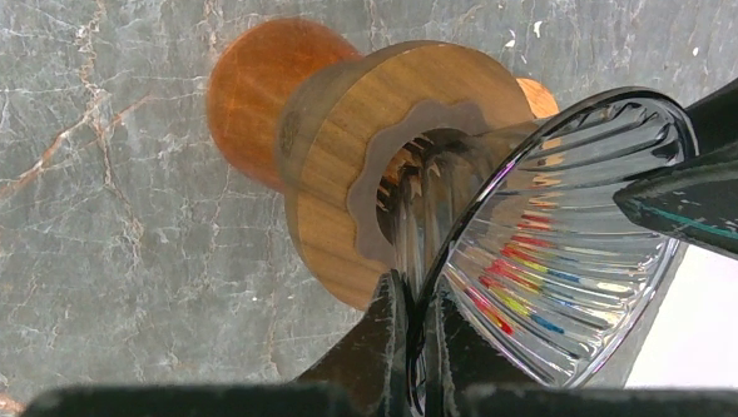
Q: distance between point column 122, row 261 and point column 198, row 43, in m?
That's roughly 0.118 meters.
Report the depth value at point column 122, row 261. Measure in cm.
Roughly 29.4 centimeters.
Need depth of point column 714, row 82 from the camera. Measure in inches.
It's 19.5 inches away.
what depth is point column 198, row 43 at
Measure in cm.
The camera is 27.2 centimeters from point column 198, row 43.
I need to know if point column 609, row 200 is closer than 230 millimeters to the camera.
Yes
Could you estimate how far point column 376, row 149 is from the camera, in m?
Somewhere near 0.172 meters.
